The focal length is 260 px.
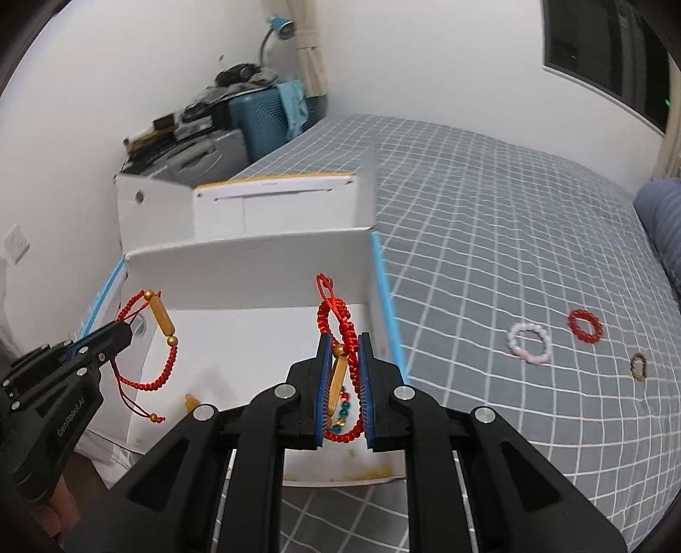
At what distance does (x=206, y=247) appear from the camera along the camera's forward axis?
0.27 meters

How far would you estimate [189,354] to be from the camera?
0.29 metres

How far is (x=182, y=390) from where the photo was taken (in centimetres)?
25.4

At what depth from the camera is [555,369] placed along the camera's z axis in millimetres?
247

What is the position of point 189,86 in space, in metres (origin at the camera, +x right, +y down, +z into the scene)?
(-0.613, -0.743, 0.673)

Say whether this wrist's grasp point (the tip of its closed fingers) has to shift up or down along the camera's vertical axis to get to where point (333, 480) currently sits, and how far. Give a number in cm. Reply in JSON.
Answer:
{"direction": "down", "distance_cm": 15.7}

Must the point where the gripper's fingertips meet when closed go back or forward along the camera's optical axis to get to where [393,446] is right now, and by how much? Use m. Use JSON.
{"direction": "back", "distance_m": 0.067}

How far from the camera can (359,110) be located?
104.1cm

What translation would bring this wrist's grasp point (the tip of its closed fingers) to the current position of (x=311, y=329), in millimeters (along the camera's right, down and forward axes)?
(-46, 28, 192)

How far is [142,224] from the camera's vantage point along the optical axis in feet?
0.98

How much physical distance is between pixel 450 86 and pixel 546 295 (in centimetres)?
92.4

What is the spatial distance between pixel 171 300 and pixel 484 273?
491 mm

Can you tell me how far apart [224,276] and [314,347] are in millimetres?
141

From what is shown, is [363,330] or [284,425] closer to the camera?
[284,425]

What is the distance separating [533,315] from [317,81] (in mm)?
1147

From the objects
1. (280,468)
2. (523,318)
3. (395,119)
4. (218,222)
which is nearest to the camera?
(280,468)

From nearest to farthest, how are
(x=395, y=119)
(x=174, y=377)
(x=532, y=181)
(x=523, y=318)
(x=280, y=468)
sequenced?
(x=280, y=468), (x=174, y=377), (x=523, y=318), (x=532, y=181), (x=395, y=119)

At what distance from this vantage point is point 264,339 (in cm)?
31.1

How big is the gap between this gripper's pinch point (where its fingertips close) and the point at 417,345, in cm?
19.1

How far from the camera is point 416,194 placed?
59.9 centimetres

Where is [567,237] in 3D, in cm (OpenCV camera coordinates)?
(54.4, -9.8, 47.2)

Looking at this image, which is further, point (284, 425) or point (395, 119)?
point (395, 119)

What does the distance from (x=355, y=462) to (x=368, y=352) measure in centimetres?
18.2

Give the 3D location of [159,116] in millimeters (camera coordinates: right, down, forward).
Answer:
(-681, -584, 631)

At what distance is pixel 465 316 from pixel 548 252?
0.31 metres

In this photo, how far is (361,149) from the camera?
0.84 meters

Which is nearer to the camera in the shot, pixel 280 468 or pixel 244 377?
pixel 280 468
